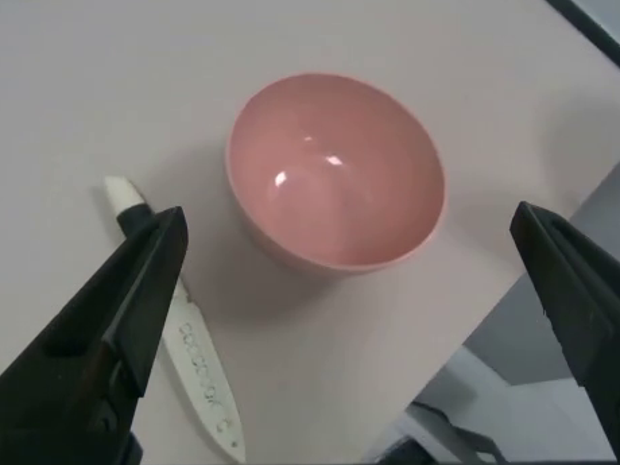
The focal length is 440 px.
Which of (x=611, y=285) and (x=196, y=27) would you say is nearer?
(x=611, y=285)

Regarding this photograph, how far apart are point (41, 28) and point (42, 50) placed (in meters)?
0.025

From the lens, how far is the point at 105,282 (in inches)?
3.64

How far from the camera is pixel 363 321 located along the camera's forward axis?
33.1cm

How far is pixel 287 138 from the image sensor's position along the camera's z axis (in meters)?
0.351

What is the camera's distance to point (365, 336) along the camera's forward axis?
32.6 cm

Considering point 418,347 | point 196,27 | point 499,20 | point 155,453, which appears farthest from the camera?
point 499,20

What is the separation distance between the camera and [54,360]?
7.5 centimetres

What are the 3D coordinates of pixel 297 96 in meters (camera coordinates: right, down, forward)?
(-0.010, -0.104, 0.338)

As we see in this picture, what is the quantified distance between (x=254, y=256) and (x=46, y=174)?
0.161m

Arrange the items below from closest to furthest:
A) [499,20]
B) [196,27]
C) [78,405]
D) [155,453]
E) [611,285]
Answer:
[78,405], [611,285], [155,453], [196,27], [499,20]

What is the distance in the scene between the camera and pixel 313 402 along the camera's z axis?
11.64 inches

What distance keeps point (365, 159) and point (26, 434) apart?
1.088 ft

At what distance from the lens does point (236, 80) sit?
1.322 ft

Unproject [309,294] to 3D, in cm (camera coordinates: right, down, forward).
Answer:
(-0.1, 4.6, 32.9)

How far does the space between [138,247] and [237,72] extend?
0.340 m

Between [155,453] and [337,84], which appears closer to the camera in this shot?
[155,453]

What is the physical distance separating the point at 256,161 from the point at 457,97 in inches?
10.42

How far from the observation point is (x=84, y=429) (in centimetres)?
6.9

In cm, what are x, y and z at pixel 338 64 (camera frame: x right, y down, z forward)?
(2.9, -17.1, 44.9)

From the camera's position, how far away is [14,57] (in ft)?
1.180

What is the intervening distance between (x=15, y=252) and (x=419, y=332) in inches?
11.42

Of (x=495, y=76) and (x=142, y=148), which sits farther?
(x=495, y=76)
